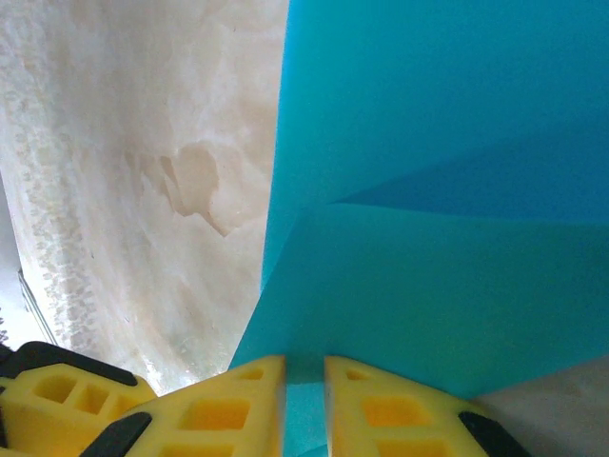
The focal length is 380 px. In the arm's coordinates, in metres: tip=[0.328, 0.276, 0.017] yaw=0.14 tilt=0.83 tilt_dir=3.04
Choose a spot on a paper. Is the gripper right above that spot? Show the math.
Paper: pixel (439, 285)
Spot straight below the gripper: (307, 374)
Error right in the picture ≈ 0.031 m
Error up in the picture ≈ 0.033 m
Picture right, in the arm's axes = (cos(yaw), sin(yaw)) = (cos(0.14), sin(0.14)) = (0.990, 0.140)
Picture up, in the arm's axes = (-sin(yaw), cos(yaw)) = (-0.140, 0.990)
Move = error right × picture right + error up × picture up = 0.031 × (0.990, 0.140) + 0.033 × (-0.140, 0.990) = (0.026, 0.037) m
Goal = tip + move = (0.328, 0.276) + (0.026, 0.037) = (0.354, 0.313) m
Length of the move = √(0.026² + 0.037²) = 0.045 m
Lined up (within 0.02 m)? 0.045 ≥ 0.02, so no
